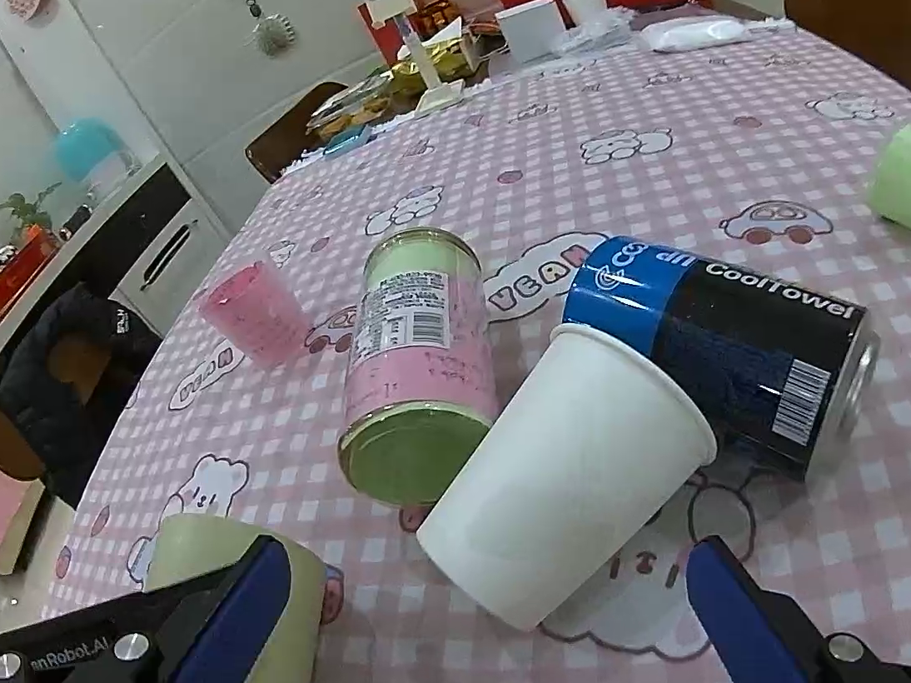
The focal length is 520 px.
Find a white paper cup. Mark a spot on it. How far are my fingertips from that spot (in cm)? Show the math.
Where the fingertips would meet: at (490, 540), depth ≈ 12.9 cm
White paper cup: at (596, 437), depth ≈ 14.9 cm
Ahead = object depth - fingertip depth = 14.9 - 12.9 = 2.0 cm
Right of the fingertips ≈ 3.1 cm
Down from the fingertips ≈ -2.5 cm
Straight-line distance = sqrt(ahead^2 + right^2 + down^2) = sqrt(2.0^2 + 3.1^2 + (-2.5)^2) = 4.5 cm
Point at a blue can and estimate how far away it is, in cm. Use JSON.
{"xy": [777, 362], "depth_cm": 13.7}
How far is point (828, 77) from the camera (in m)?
0.356
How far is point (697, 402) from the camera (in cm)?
16.0
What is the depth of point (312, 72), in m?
1.060
